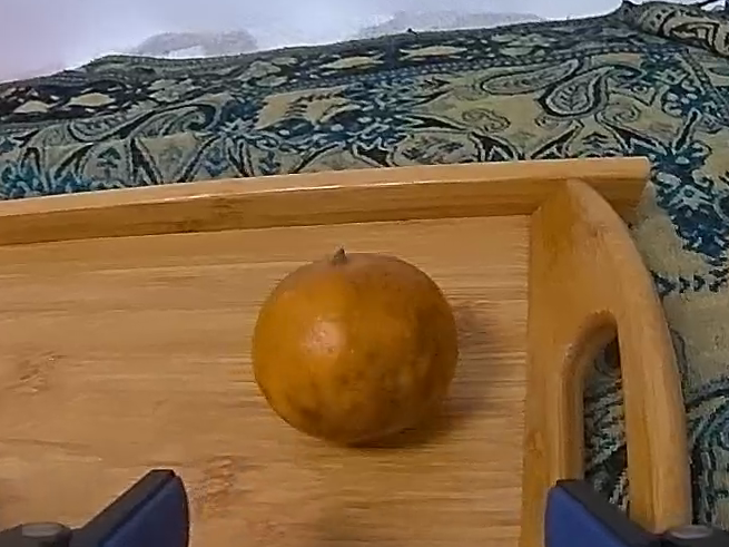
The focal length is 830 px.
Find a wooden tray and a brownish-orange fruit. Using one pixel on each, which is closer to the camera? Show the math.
Wooden tray: pixel (10, 358), depth ≈ 28.6 cm
Brownish-orange fruit: pixel (356, 338), depth ≈ 20.3 cm
Depths: 20.3 < 28.6
Answer: brownish-orange fruit
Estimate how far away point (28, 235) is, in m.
0.34
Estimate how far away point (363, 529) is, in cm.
20.7
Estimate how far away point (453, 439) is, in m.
0.22
